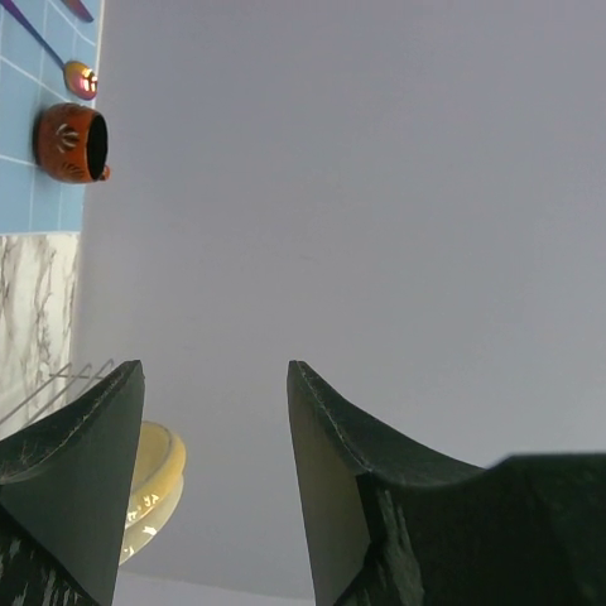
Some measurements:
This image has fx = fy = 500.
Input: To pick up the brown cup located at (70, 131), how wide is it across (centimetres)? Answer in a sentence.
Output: The brown cup located at (70, 131) is approximately 8.0 cm in width.
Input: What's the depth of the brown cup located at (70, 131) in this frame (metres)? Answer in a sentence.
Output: The brown cup located at (70, 131) sits 0.492 m from the camera.
